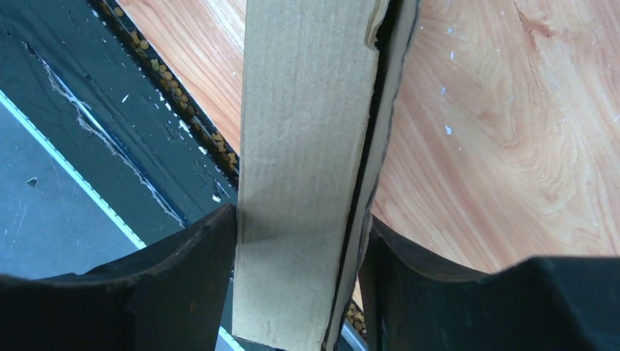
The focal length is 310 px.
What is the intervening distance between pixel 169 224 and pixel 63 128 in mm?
119

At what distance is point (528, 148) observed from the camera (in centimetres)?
20.2

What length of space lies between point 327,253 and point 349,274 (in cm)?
1.6

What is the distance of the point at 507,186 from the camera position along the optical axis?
21.4 cm

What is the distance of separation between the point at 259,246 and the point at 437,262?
0.083 metres

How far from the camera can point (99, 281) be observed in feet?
0.187

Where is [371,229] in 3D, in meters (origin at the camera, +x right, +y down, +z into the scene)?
(0.023, 0.020, 0.112)

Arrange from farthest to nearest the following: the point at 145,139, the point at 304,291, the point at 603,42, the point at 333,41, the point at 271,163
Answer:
the point at 145,139
the point at 603,42
the point at 304,291
the point at 271,163
the point at 333,41

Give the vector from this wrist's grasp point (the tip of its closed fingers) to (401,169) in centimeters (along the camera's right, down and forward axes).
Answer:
(7.3, -2.1, 7.4)

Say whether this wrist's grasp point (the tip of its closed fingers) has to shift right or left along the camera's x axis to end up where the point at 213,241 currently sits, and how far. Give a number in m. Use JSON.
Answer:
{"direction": "left", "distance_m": 0.027}

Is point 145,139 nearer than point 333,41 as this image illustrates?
No

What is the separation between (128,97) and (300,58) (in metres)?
0.191

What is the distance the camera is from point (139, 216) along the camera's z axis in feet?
0.931

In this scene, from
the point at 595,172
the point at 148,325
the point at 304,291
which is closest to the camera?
the point at 148,325

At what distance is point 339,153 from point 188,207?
0.639 ft

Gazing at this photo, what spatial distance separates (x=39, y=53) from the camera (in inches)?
9.41

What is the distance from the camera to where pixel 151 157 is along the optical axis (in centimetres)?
25.9

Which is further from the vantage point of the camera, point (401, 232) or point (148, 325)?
point (401, 232)

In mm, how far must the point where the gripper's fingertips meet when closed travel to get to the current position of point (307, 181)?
28

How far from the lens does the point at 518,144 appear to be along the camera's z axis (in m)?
0.202

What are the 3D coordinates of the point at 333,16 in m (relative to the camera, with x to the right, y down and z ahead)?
(0.009, -0.052, 0.103)

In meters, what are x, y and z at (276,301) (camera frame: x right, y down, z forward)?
(-0.015, 0.062, 0.151)

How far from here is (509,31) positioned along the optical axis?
17.9cm

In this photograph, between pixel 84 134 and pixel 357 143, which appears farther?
pixel 84 134

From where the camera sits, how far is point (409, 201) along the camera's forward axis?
0.232 m

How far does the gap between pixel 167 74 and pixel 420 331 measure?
23.7cm

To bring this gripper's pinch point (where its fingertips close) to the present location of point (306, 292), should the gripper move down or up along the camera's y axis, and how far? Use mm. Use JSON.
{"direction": "down", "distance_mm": 38}
